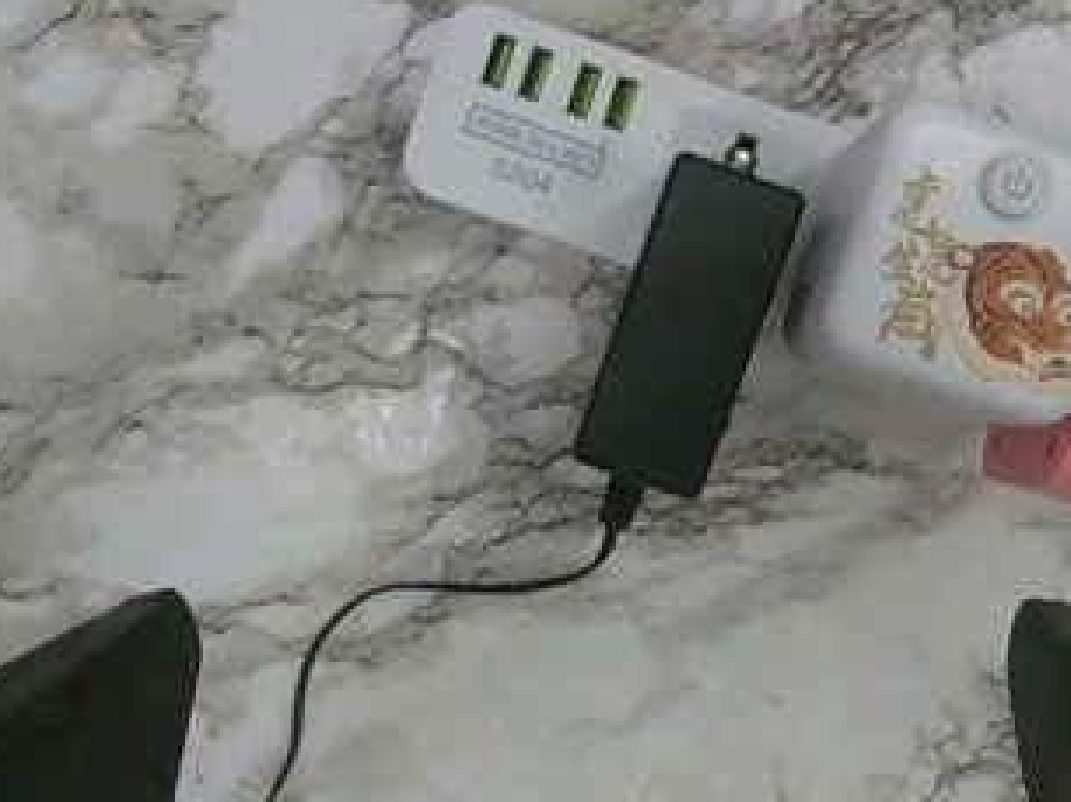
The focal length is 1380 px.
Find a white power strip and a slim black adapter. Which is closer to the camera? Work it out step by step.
White power strip: at (547, 131), depth: about 33.4 cm
Slim black adapter: at (726, 225), depth: about 29.2 cm
Compare the depths: 29.2 < 33.4
Answer: slim black adapter
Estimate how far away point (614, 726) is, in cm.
37.8
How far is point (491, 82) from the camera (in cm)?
33.3
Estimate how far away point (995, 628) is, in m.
0.377
